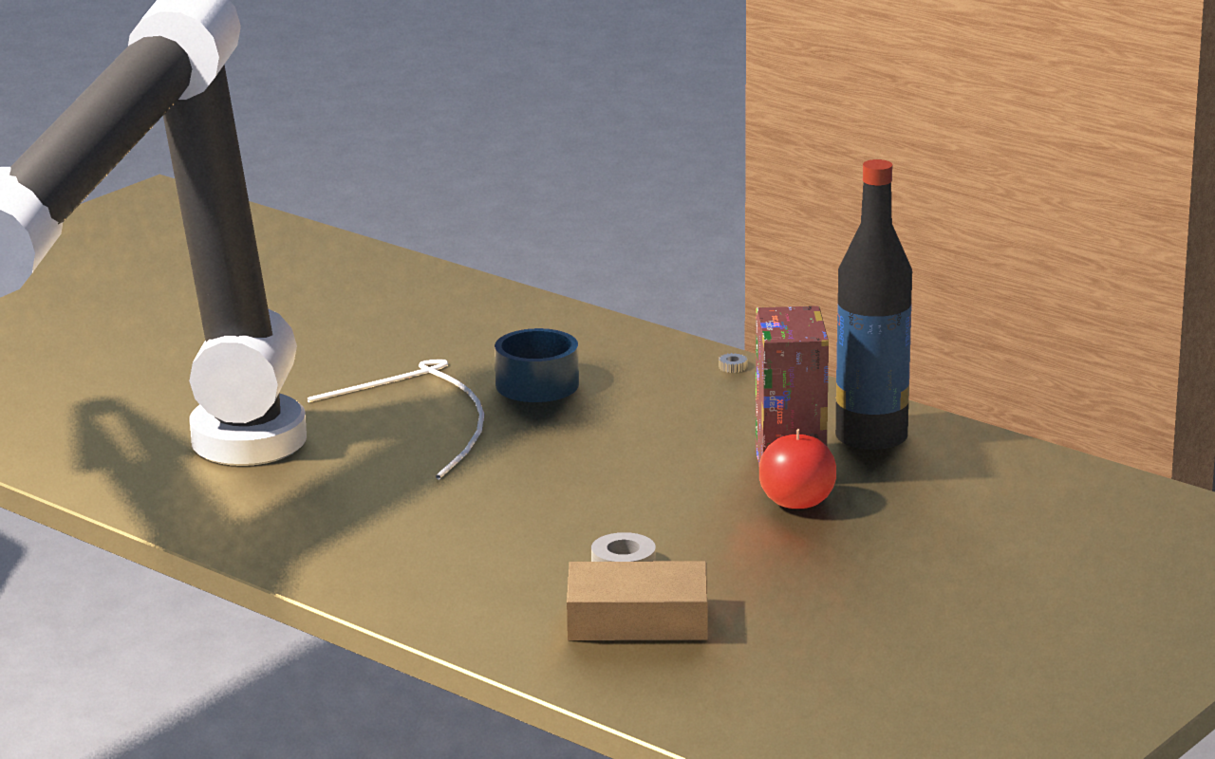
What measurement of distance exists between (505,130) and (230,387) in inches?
148.01

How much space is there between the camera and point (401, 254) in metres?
3.716

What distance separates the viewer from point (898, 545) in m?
2.994

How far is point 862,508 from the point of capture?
10.070 feet

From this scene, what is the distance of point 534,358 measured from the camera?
11.103ft

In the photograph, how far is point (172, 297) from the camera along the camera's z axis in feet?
11.817

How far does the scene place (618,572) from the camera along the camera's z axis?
9.389 ft

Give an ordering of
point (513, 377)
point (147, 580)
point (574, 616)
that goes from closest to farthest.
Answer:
point (574, 616), point (513, 377), point (147, 580)

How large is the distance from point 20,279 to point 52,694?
1.878m

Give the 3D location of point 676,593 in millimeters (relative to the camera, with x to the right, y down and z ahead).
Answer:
(63, 197, 2822)

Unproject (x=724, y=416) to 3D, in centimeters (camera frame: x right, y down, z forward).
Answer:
(12.5, 4.0, 327.3)

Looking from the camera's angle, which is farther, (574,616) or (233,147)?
(233,147)

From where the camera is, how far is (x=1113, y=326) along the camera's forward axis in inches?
194.09

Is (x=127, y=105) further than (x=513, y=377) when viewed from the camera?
No

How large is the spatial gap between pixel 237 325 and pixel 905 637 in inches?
30.73

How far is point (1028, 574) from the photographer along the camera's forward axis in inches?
115.52

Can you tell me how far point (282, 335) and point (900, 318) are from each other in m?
0.641
